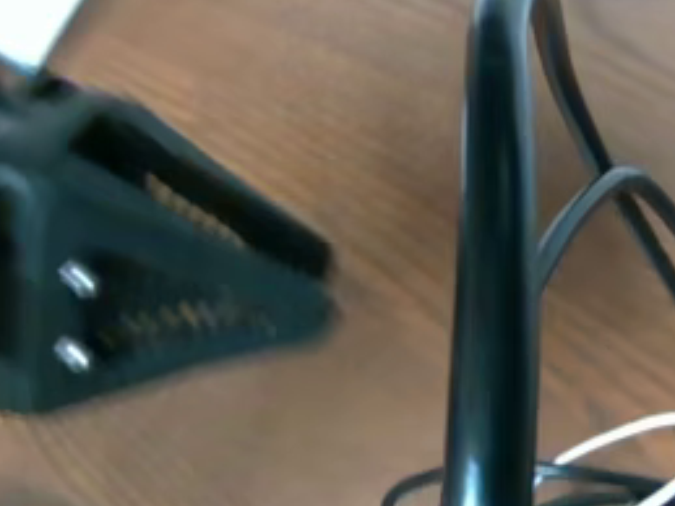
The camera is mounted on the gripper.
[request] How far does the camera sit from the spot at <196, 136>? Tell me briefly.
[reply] Roughly 600 mm from the viewpoint.
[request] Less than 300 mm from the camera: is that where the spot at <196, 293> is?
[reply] yes
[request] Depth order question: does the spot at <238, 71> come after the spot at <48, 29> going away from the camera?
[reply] yes
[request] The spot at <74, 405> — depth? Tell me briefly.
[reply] 219 mm, roughly.
